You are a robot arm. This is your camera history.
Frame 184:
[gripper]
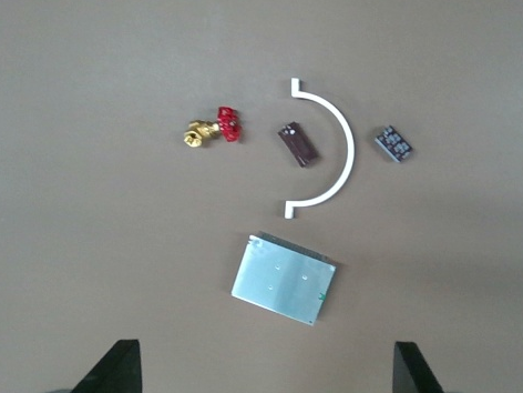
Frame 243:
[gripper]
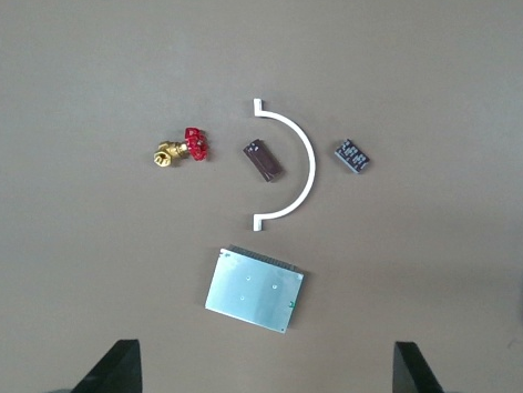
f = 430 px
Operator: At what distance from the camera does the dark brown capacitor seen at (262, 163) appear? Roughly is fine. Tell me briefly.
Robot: Maybe 643 mm.
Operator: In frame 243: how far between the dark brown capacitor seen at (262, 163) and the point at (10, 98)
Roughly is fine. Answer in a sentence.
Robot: It's about 417 mm.
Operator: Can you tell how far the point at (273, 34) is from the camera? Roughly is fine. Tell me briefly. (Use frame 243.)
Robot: About 644 mm.
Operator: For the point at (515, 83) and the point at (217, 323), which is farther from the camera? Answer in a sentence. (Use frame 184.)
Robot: The point at (217, 323) is further away.
